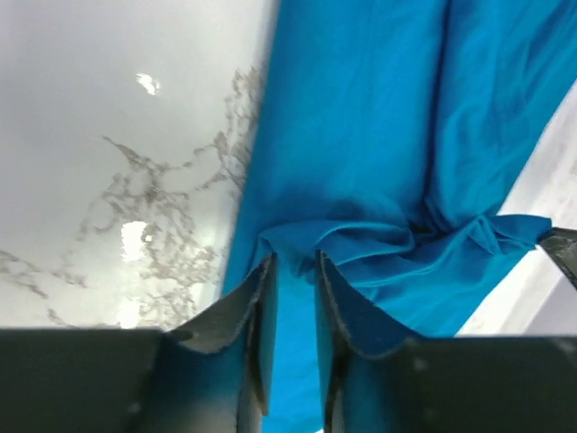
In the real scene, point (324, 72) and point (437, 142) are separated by 3 inches, point to point.
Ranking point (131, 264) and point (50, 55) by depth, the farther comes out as point (131, 264).
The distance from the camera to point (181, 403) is 2 inches.
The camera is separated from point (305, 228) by 6 inches.
